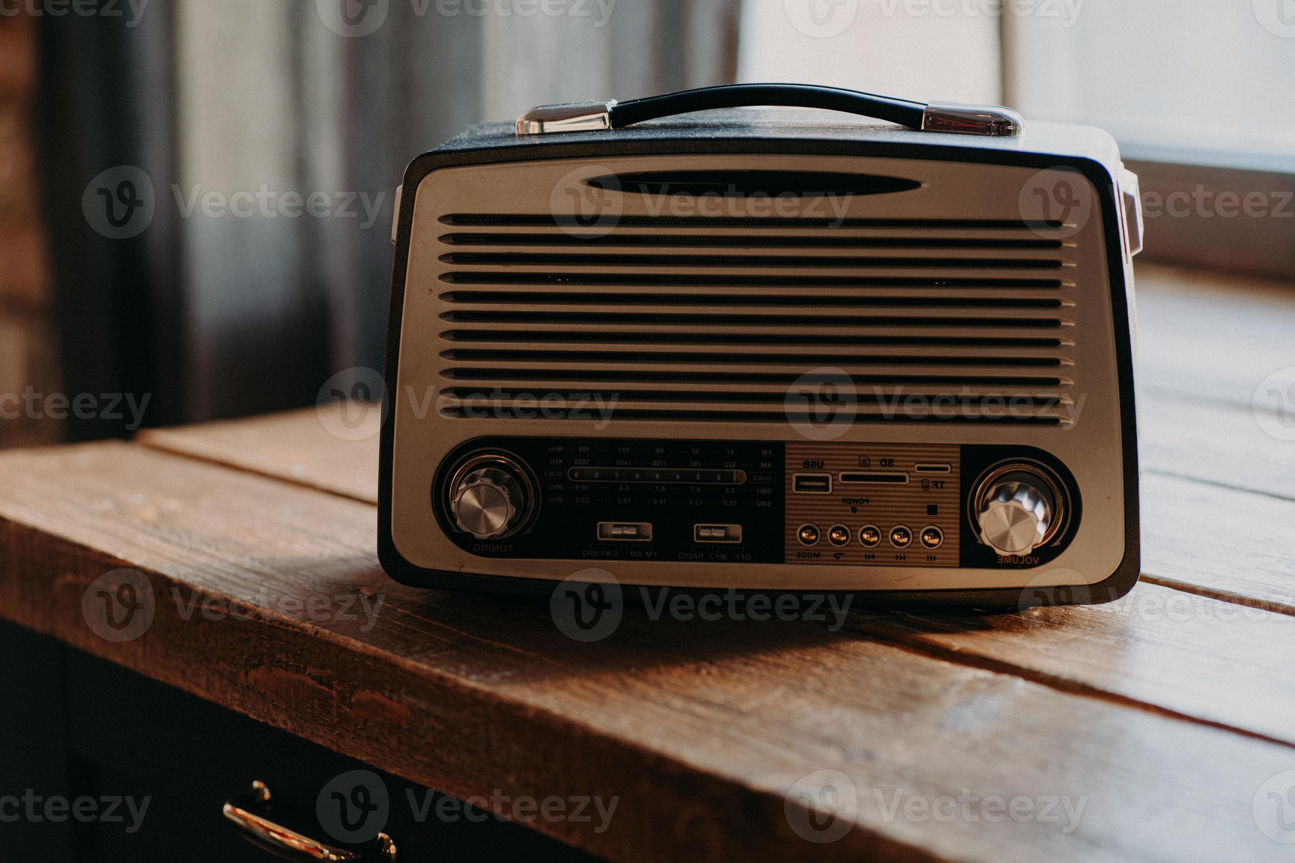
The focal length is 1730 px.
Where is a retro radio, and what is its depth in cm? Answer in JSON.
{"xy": [768, 353], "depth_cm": 59.6}
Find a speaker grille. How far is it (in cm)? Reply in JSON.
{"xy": [758, 317], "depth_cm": 59.6}
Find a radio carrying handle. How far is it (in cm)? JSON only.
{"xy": [773, 96], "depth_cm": 62.3}
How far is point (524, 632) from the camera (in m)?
0.61
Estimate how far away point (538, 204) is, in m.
0.59
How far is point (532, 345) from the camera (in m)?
0.60
